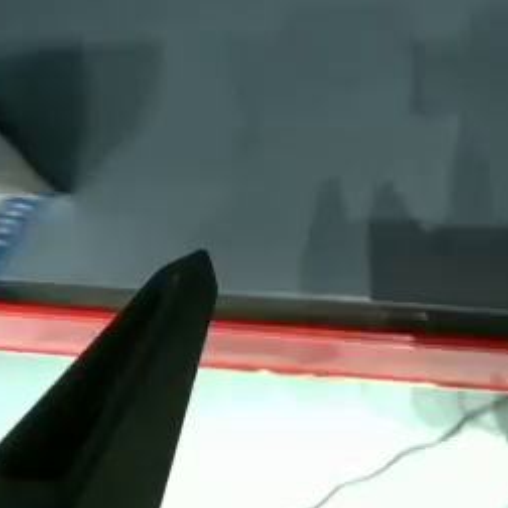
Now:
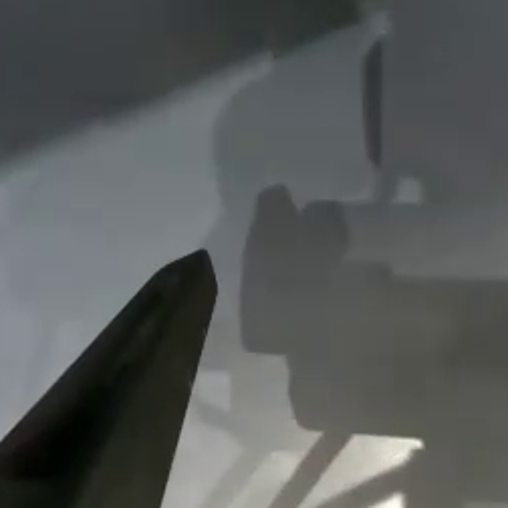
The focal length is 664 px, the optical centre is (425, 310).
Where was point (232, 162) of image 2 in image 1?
out of view
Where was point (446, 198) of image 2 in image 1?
out of view
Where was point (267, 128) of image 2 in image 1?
out of view
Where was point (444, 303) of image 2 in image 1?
out of view
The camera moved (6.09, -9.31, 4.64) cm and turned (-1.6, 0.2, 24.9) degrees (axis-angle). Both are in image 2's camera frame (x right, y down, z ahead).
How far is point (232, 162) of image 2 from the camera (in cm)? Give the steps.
In image 1: out of view, so can't triangulate
Depth ≈ 17.1 cm
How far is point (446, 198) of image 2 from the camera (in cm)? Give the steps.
In image 1: out of view, so can't triangulate
Depth ≈ 16.5 cm
